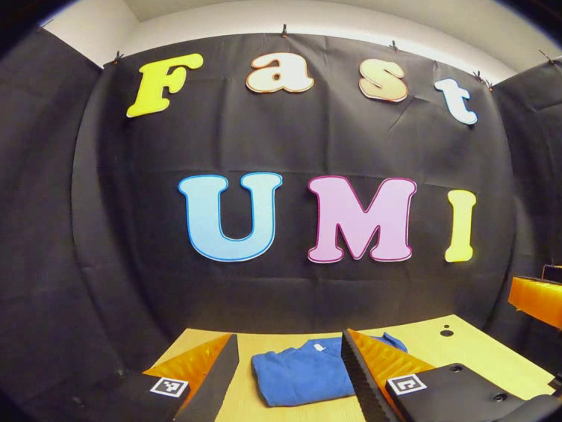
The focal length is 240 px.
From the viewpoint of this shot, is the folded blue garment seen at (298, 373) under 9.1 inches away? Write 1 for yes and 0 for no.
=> 0
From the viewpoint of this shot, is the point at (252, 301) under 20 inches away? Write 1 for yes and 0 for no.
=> 0
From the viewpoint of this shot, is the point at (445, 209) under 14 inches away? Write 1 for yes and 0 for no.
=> 0
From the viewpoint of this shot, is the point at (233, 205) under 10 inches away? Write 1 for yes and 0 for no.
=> 0
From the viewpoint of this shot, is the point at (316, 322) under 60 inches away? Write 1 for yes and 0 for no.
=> 1
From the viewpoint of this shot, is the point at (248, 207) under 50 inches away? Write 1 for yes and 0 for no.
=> 1
